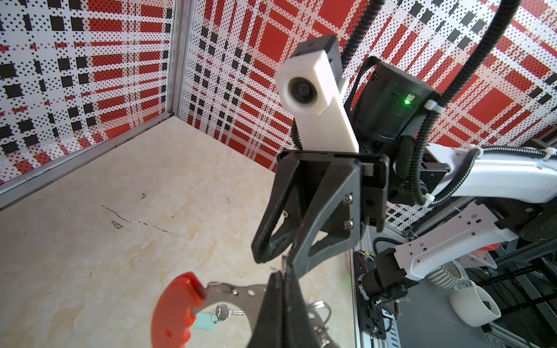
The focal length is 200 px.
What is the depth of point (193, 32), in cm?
57.9
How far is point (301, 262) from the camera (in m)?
0.116
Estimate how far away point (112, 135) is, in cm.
53.3
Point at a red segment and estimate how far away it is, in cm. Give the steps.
Location: (494, 103)
Endpoints: (482, 98), (498, 114)
Size in the image = √((498 − 482)² + (114 − 98)²) = 23 px
Real size ≈ 6.3 cm
Distance from the camera = focal length × real size / size in the image = 200 × 6.3 / 23 = 54.8 cm
